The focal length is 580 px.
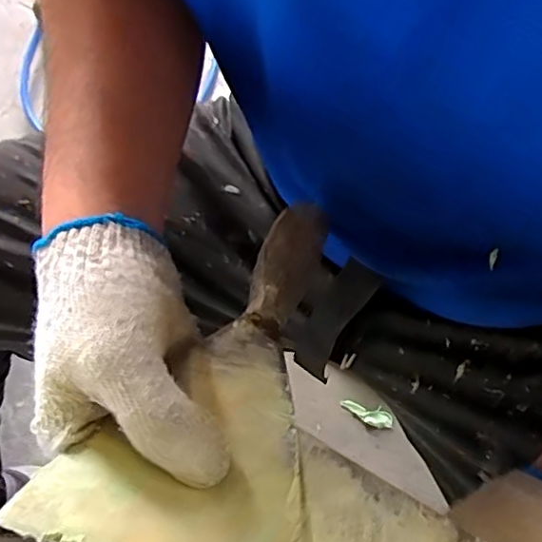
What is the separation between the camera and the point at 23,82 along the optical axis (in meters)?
0.983

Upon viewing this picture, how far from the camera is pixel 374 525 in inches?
8.38

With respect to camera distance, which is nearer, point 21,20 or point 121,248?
point 121,248

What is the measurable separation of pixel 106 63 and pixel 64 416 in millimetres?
178

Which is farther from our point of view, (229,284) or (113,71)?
(229,284)

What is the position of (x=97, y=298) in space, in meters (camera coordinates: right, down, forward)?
(-0.066, 0.012, 0.234)

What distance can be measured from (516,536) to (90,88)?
0.919ft

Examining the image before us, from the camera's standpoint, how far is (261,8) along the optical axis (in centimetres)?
27.5

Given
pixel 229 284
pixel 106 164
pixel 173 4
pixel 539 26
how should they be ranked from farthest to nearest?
pixel 229 284 → pixel 173 4 → pixel 106 164 → pixel 539 26

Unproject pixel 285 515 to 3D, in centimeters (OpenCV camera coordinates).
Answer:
(0.6, 9.7, 22.0)

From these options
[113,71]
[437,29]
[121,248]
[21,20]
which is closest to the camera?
[437,29]

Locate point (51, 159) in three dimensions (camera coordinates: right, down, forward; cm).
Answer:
(-9.9, -4.9, 28.8)

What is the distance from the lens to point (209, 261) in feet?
1.399

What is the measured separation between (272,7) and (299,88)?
0.127 feet

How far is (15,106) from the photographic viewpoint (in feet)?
3.283

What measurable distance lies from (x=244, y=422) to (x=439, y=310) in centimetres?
16.5

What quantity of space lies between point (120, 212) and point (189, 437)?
110 millimetres

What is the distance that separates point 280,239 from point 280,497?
14.1cm

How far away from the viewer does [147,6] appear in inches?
13.77

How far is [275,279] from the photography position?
0.293 metres

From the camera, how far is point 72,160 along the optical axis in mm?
285

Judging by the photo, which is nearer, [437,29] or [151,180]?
[437,29]

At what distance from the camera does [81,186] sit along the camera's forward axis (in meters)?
0.273
